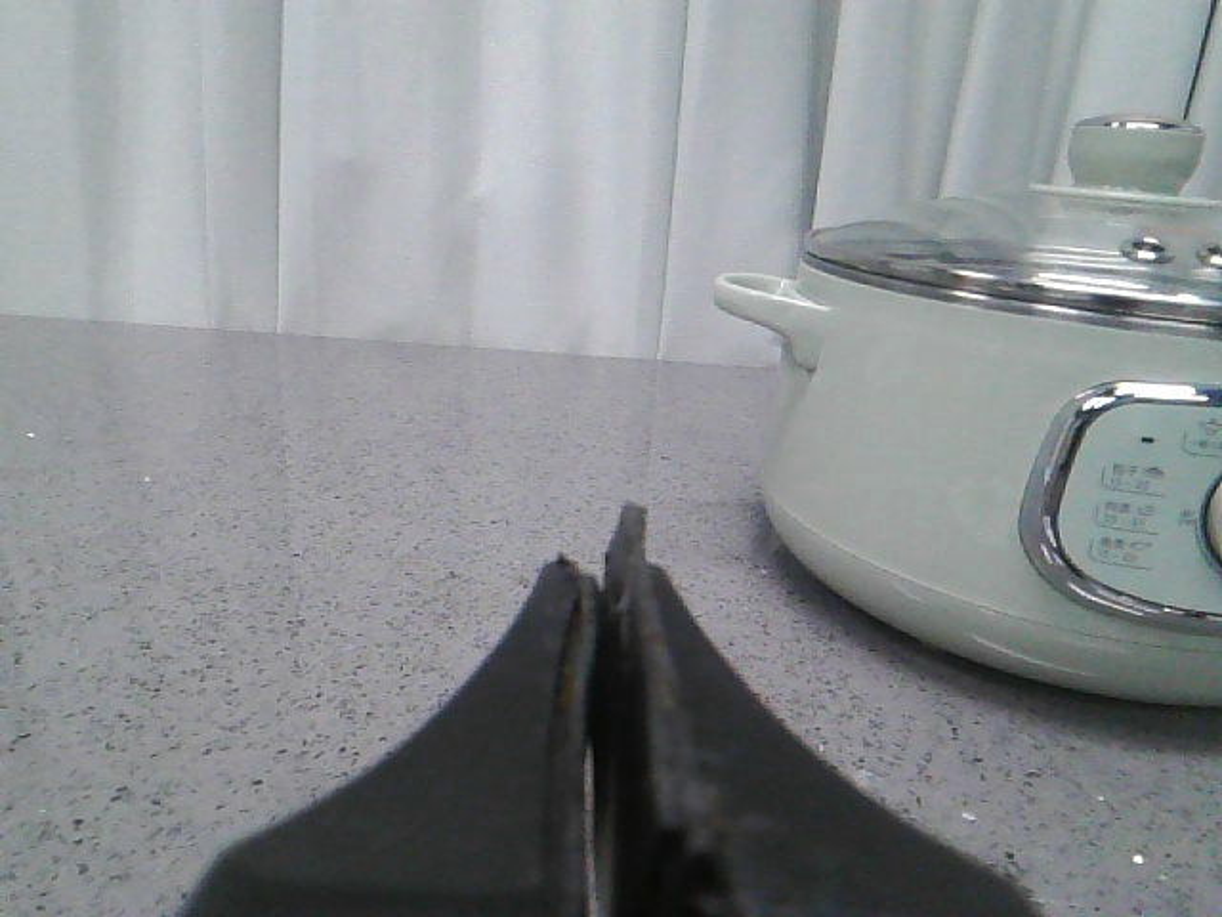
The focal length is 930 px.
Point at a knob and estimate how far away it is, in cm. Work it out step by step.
Location: (1117, 151)
Edges: (1131, 189), (1138, 117)
Size in the image = √((1138 − 1131)² + (189 − 117)²) = 72 px
Physical size ≈ 2.6 cm
Distance = focal length × physical size ÷ size in the image = 930 × 2.6 ÷ 72 = 33.6 cm
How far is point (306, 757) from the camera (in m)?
0.27
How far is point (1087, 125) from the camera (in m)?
0.36
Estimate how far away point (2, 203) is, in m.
0.73
